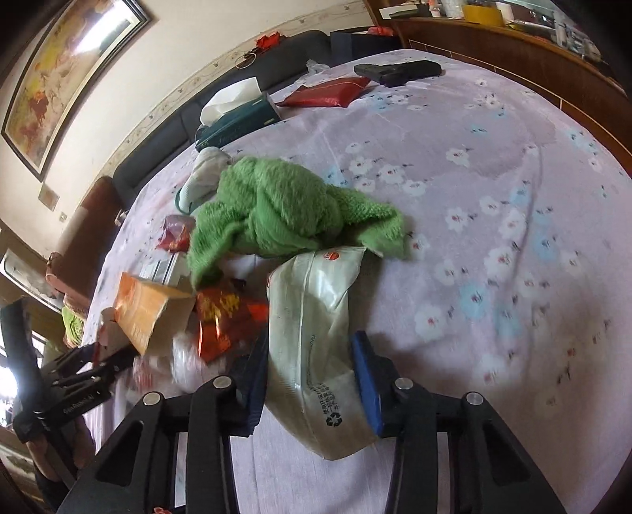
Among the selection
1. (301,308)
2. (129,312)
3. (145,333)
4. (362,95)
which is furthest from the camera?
(362,95)

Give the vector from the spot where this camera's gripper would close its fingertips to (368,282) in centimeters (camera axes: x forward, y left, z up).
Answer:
(1.4, -3.3, 3.2)

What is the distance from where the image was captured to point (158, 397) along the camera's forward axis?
0.065m

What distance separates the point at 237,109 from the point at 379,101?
0.222 meters

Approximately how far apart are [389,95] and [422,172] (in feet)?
0.616

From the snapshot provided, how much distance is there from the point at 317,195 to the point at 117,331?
20.3 cm

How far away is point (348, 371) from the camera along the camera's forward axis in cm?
9.9

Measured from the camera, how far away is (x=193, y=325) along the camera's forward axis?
140 millimetres

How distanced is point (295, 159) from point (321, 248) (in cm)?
16.7

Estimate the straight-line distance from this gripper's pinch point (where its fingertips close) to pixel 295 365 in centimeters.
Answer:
3.5

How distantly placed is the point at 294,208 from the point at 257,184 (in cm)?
2.4

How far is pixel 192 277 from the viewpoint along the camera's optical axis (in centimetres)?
14.8

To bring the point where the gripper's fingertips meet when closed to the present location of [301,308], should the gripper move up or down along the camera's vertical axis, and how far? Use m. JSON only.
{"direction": "up", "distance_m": 0.021}

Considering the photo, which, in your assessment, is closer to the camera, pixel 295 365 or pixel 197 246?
pixel 295 365

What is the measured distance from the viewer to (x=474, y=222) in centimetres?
12.9

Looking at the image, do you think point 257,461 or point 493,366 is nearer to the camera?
point 493,366

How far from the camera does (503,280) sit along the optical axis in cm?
10.5

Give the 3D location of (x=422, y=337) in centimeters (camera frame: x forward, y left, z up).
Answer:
(11.3, -5.7, -3.3)

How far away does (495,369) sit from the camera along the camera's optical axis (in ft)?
0.286

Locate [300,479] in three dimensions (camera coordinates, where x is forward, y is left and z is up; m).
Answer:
(0.098, 0.006, -0.113)

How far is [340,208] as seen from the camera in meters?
0.141

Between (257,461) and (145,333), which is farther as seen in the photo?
(145,333)

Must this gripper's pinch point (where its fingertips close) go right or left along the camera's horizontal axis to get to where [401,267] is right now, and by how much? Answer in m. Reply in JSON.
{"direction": "right", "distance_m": 0.052}

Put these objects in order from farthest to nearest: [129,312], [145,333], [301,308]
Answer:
[129,312]
[145,333]
[301,308]

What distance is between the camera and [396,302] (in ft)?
0.425

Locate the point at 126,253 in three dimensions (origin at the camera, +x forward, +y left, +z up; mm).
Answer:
(371, 359, 40)

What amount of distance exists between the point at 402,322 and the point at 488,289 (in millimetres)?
53
